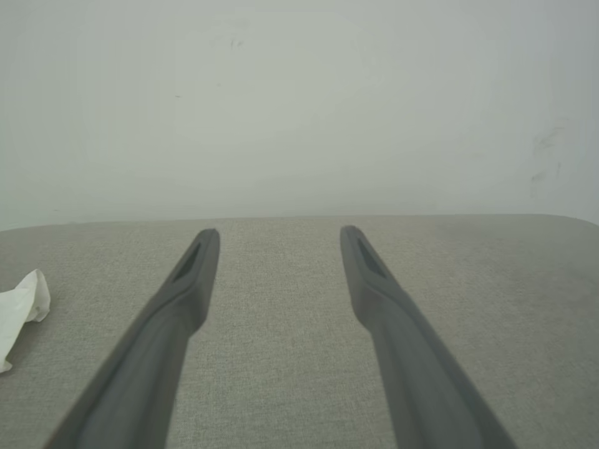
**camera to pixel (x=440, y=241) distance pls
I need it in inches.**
Maybe 17.4 inches.

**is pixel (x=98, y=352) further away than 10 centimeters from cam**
Yes.

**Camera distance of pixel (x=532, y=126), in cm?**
About 68.8 centimeters from the camera.

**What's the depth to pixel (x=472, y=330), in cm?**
The camera is 29.2 centimeters from pixel (x=472, y=330).

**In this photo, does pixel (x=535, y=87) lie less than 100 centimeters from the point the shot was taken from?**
Yes.

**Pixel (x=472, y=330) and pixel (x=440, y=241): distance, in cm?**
17.2 centimeters or so.

